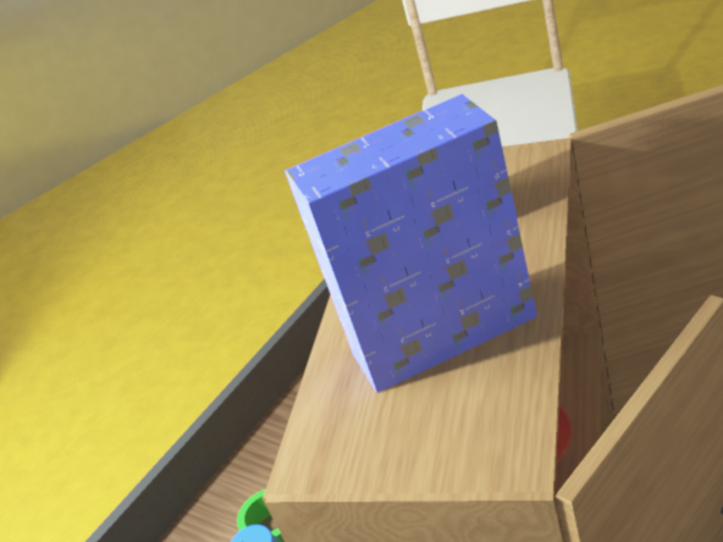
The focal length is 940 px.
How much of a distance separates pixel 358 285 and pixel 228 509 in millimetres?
916

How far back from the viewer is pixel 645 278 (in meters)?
1.18

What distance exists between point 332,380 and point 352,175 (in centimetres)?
21.6

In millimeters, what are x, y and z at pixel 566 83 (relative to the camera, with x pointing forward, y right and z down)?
(2712, 588, -539)

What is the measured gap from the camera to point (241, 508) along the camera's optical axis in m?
1.48

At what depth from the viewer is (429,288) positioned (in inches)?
30.50

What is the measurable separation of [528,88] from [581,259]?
1.70 m

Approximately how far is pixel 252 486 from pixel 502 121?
4.729ft

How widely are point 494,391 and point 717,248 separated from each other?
1.731ft

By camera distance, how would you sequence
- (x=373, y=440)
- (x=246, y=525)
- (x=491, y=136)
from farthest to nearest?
(x=246, y=525)
(x=373, y=440)
(x=491, y=136)

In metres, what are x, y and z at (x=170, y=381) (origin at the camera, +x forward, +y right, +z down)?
(2.871, -0.585, 0.338)

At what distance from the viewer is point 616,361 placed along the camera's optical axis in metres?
1.25

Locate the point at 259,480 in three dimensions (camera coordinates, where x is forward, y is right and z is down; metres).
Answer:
(1.584, -0.172, 0.354)

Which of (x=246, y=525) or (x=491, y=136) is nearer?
(x=491, y=136)

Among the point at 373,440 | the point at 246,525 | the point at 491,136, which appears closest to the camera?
the point at 491,136

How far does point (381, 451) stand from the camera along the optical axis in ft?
2.49

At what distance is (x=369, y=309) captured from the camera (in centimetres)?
76.3

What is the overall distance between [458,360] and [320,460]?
0.490 feet

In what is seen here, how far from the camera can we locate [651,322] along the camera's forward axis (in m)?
1.22

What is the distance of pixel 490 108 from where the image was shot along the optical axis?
2719 mm

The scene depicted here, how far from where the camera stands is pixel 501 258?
786mm
